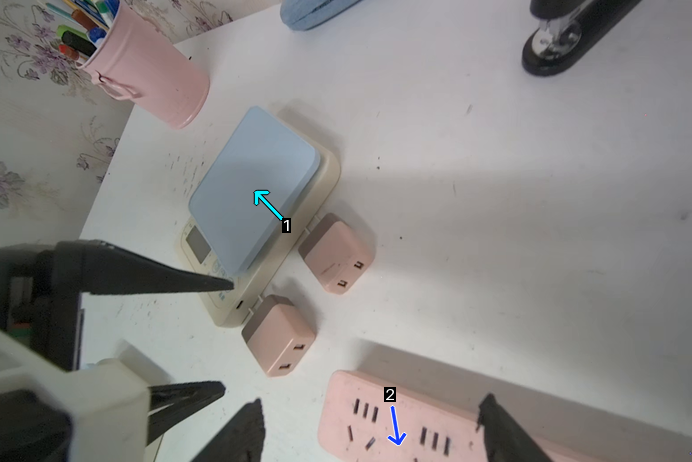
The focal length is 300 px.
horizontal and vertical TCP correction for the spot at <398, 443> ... right 0.6 in, down 2.9 in
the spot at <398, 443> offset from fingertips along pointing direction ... 1.6 in
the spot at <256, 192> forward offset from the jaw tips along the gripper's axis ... 7.8 in
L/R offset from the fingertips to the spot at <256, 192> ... left 4.0 in
